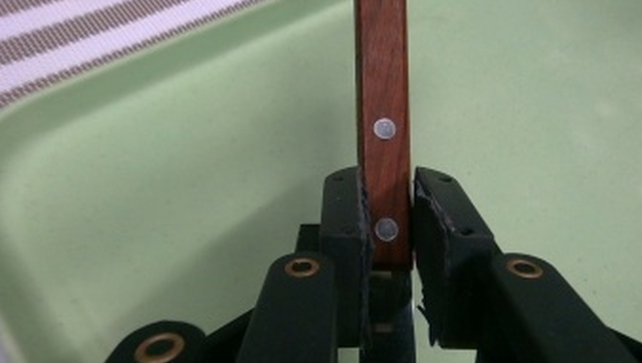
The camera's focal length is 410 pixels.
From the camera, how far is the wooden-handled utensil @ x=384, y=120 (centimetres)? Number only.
9.4
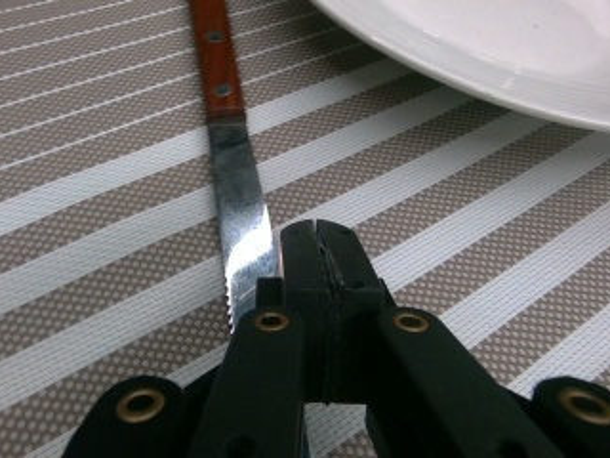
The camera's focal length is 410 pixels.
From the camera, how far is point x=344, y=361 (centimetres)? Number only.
7.6
